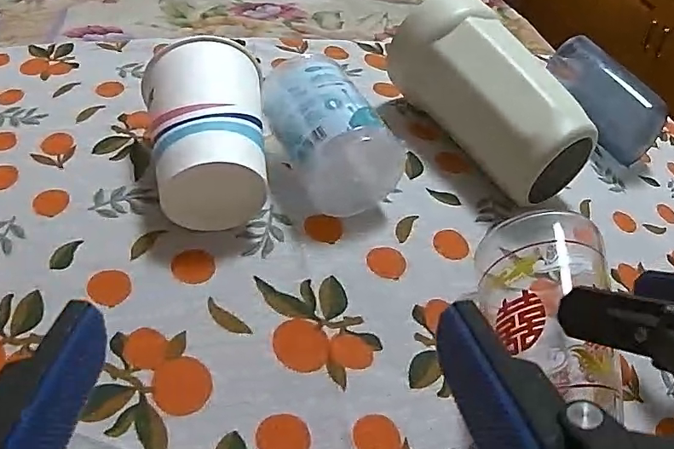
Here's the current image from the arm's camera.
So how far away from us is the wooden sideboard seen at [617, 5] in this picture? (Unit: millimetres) Approximately 1415 mm.
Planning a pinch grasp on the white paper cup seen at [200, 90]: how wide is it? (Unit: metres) Around 0.055 m across.
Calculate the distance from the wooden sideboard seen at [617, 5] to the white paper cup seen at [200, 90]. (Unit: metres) Looks like 1.737 m.
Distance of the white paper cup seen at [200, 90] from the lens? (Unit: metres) 0.255 m from the camera.
